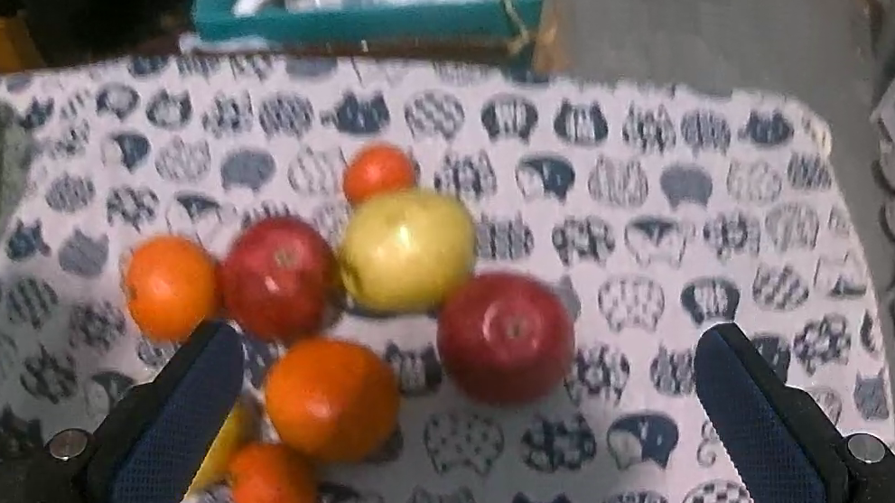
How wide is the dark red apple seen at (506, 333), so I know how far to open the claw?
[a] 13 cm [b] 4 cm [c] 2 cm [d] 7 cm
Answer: [d] 7 cm
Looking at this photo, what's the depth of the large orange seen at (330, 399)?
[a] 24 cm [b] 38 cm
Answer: [a] 24 cm
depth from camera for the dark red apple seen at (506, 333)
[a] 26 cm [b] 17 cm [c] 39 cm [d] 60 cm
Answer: [a] 26 cm
